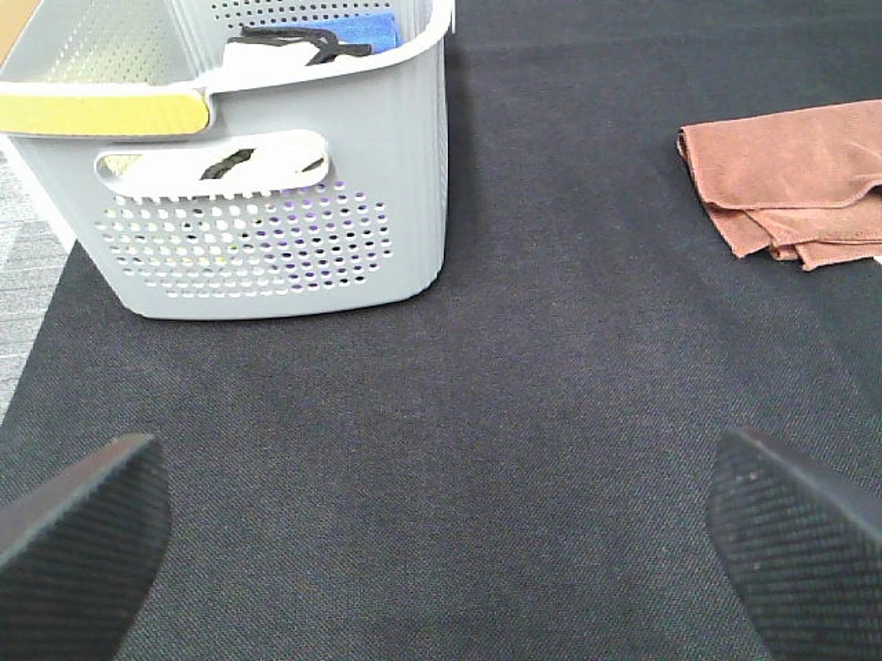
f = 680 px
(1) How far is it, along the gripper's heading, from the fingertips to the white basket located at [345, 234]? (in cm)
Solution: Approximately 28.0 cm.
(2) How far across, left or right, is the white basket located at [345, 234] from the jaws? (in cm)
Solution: About 5.0 cm to the left, I think.
